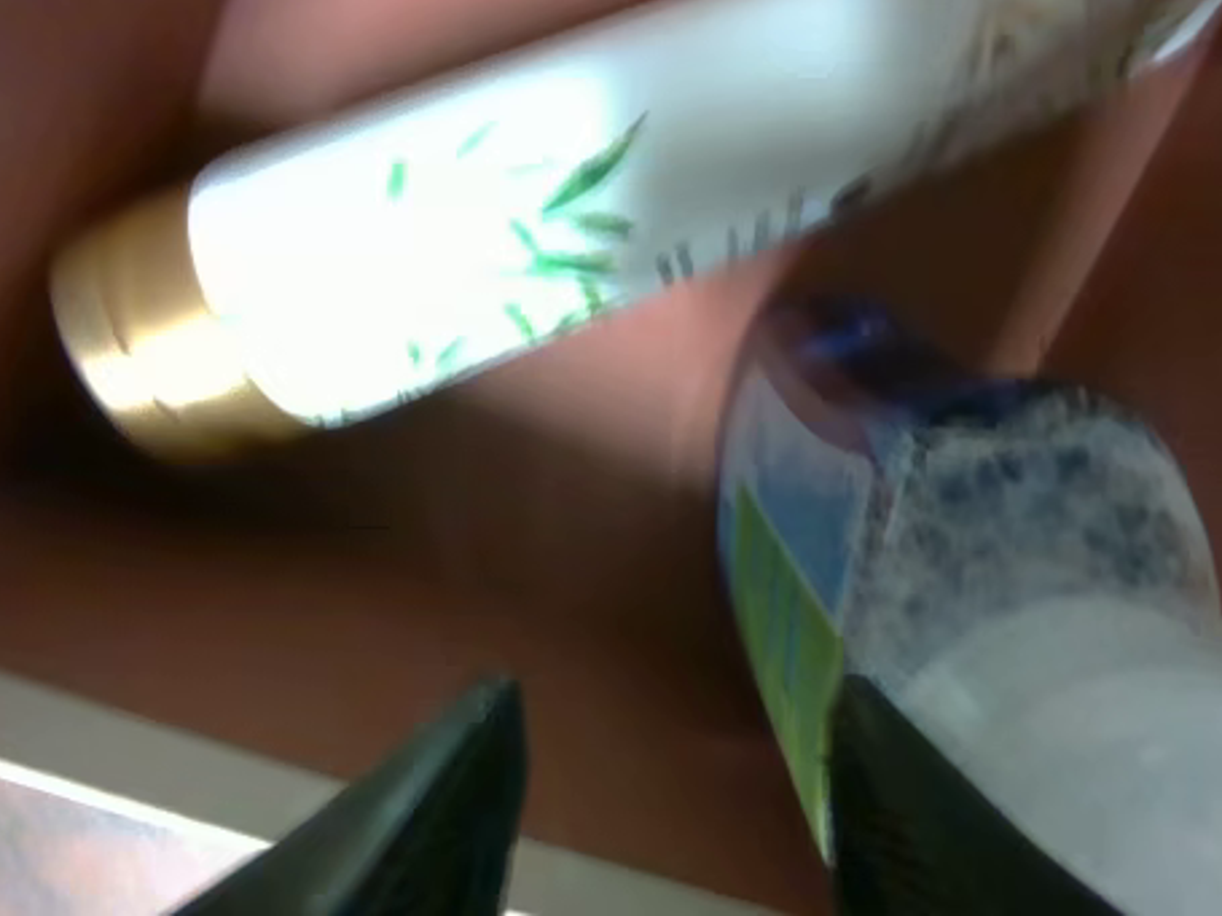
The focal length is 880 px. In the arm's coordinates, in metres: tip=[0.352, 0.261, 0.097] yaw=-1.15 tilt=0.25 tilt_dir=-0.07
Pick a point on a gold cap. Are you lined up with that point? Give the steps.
Gold cap: at (149, 347)
Going straight down, the gripper lands at: (610, 485)
Gap right in the image ≈ -0.075 m
Gap up in the image ≈ 0.038 m
Image right, in the arm's axes = (cos(yaw), sin(yaw)) = (cos(-1.15), sin(-1.15)) = (0.408, -0.913)
Image up, in the arm's axes = (-sin(yaw), cos(yaw)) = (0.913, 0.408)
Move = gap right × image right + gap up × image up = -0.075 × (0.408, -0.913) + 0.038 × (0.913, 0.408) = (0.004, 0.084) m
New position = tip + move = (0.352, 0.261) + (0.004, 0.084) = (0.356, 0.345) m
Distance to move = √(0.004² + 0.084²) = 0.084 m
Lined up (within 0.02 m)? 0.084 ≥ 0.02, so no
